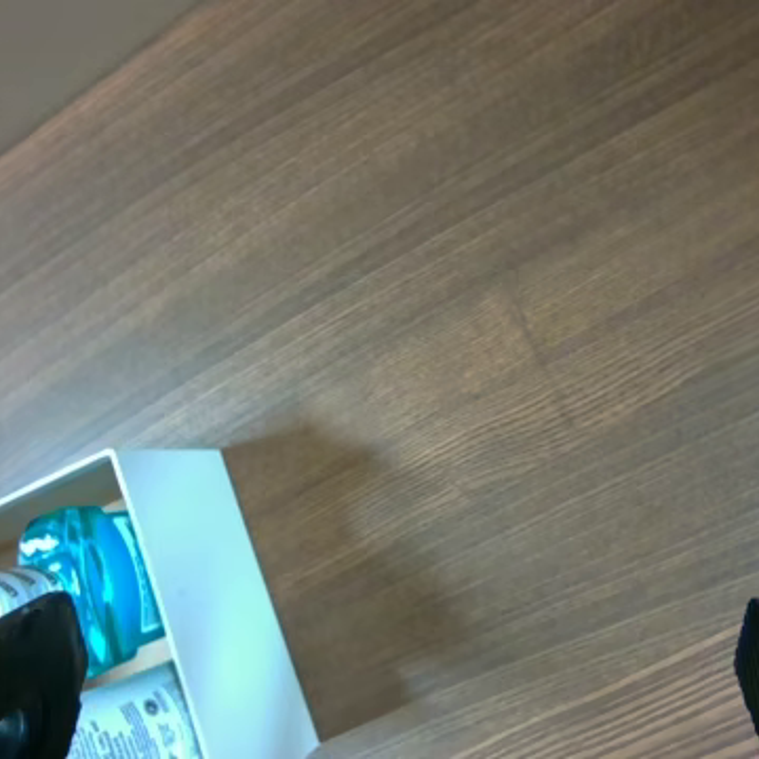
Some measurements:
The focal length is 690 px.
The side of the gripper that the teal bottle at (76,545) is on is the left.
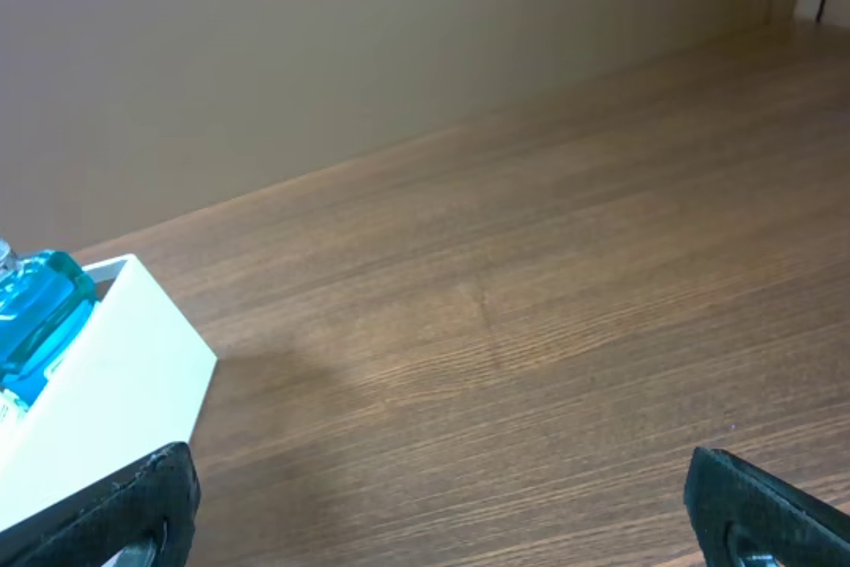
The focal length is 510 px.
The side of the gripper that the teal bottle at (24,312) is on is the left.
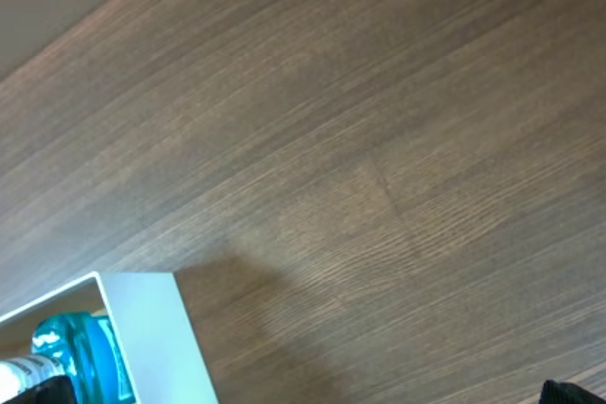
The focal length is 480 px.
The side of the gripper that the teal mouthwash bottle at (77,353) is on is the left.
